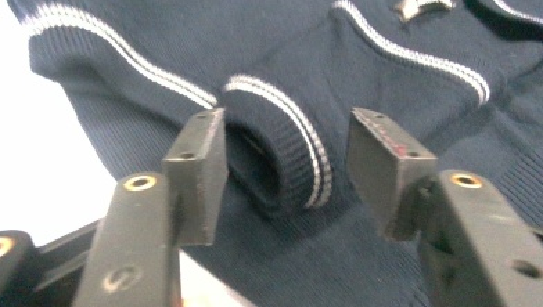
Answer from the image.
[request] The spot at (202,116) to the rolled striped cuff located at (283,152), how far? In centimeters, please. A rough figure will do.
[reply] Roughly 3 cm.
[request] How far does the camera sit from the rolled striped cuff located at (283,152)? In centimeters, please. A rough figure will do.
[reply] Roughly 12 cm.
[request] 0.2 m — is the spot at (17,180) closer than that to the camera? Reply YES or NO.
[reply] YES.
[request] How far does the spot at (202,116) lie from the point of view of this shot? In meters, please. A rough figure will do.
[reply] Roughly 0.10 m.
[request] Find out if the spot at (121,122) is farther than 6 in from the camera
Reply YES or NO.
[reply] NO.
